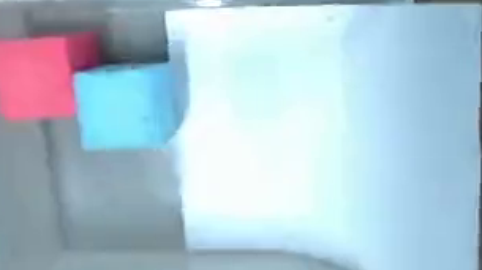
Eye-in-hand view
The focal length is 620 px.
- Compute the depth of the blue block @ (128, 103) in camera coordinates.
- 18.0 inches
- Depth to the red block @ (41, 73), please.
- 17.9 inches
- I'd like to know the width of the blue block @ (128, 103).
- 2.8 inches
